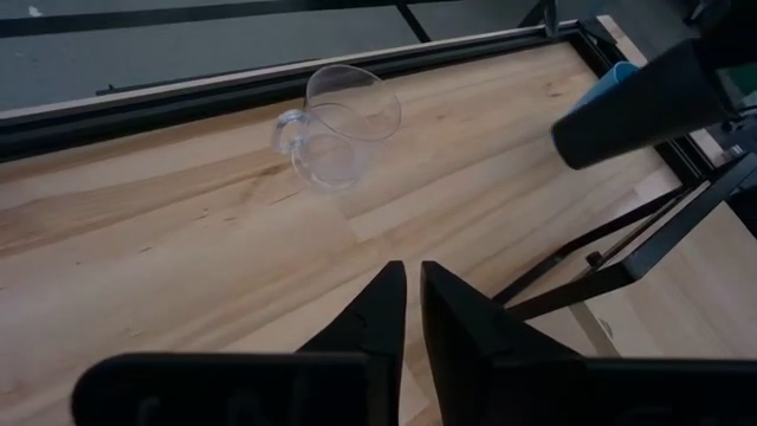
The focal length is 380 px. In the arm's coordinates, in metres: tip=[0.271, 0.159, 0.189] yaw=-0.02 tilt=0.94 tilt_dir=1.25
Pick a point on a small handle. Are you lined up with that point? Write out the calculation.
Small handle: pixel (292, 116)
Spot straight below the gripper: (292, 376)
Error right in the picture: about -0.034 m
Error up in the picture: about 0.155 m
Picture right, in the arm's axes = (cos(yaw), sin(yaw)) = (cos(-0.02), sin(-0.02)) = (1.000, -0.020)
Picture up, in the arm's axes = (-sin(yaw), cos(yaw)) = (0.020, 1.000)
Move = error right * picture right + error up * picture up = -0.034 * (1.000, -0.020) + 0.155 * (0.020, 1.000) = (-0.031, 0.156) m
Target = tip + move = (0.271, 0.159) + (-0.031, 0.156) = (0.240, 0.315) m
Distance to move = sqrt((-0.031)^2 + 0.156^2) = 0.159 m
Lined up (within 0.02 m)? 0.159 >= 0.02, so no
